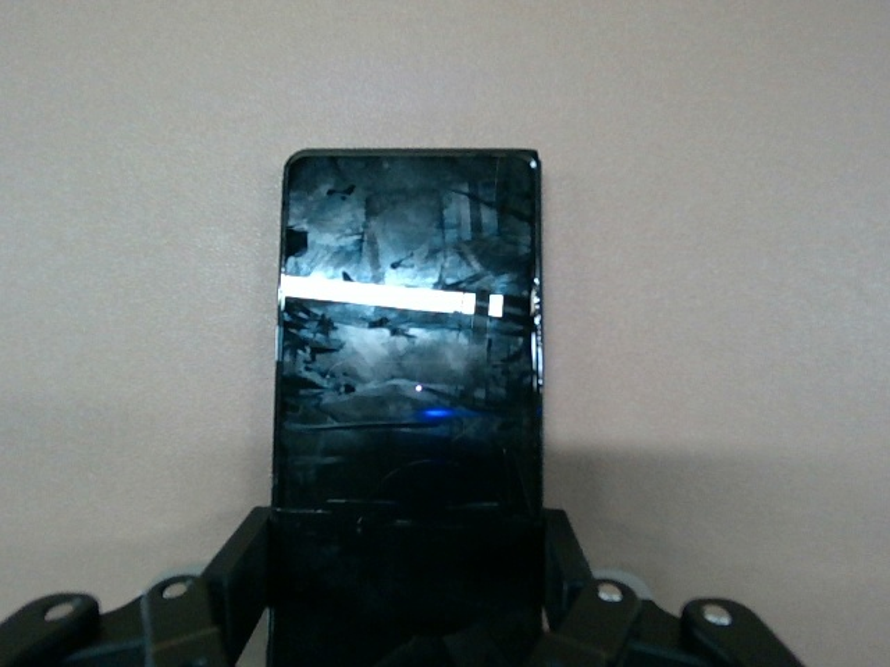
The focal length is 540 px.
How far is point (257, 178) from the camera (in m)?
0.16
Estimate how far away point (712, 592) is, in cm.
15.1
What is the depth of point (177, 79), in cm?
16.0
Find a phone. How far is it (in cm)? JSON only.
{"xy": [409, 381], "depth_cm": 14.0}
